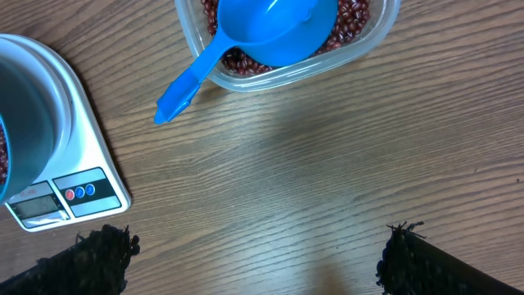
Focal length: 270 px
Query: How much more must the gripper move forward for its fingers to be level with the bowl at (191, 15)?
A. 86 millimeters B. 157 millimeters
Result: B
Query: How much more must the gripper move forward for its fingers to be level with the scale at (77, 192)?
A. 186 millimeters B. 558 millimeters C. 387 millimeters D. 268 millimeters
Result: A
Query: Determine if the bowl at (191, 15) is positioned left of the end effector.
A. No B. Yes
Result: B
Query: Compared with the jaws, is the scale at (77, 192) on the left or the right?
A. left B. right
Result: A
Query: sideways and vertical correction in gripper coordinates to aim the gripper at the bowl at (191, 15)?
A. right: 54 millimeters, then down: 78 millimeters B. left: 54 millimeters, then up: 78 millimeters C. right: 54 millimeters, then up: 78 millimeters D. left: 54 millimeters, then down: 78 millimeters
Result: B
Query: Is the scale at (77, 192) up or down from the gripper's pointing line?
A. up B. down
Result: B
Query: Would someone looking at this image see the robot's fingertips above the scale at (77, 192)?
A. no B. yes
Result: A
